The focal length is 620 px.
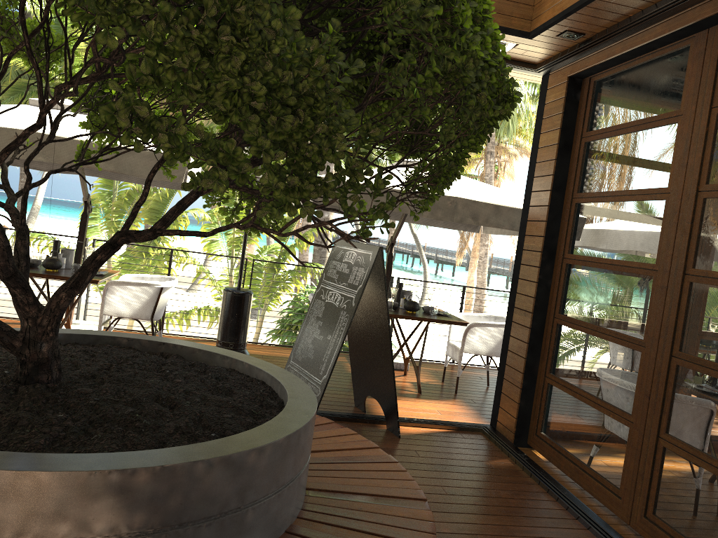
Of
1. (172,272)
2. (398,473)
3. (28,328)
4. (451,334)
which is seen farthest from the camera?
(172,272)

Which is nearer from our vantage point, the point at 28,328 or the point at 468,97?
the point at 468,97

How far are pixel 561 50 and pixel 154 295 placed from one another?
3955mm

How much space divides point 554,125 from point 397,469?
3196 mm

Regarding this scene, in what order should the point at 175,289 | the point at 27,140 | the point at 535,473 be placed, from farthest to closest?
the point at 175,289 > the point at 535,473 > the point at 27,140

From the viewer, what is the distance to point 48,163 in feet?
22.4

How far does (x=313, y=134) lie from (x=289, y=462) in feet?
3.60

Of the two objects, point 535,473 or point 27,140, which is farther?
point 535,473

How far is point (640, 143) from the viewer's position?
3913 millimetres

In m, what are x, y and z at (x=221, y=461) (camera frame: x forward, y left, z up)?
(1.61, 0.36, -0.53)

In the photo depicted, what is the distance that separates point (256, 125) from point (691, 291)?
9.85 feet

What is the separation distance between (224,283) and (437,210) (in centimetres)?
956

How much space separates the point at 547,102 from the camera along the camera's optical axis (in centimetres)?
492

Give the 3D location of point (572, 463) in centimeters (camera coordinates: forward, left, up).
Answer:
(416, -143, -138)

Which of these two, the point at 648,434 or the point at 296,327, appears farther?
the point at 296,327

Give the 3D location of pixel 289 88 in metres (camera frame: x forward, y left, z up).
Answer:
(1.06, 0.12, 0.29)

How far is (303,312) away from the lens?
12.3m

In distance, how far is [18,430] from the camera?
1.66 m

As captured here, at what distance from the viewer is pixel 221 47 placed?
96cm

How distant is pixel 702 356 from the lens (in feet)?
10.4

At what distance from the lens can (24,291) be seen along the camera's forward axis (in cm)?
195

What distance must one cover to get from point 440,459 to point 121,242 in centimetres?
300

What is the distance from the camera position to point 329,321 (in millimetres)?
4608
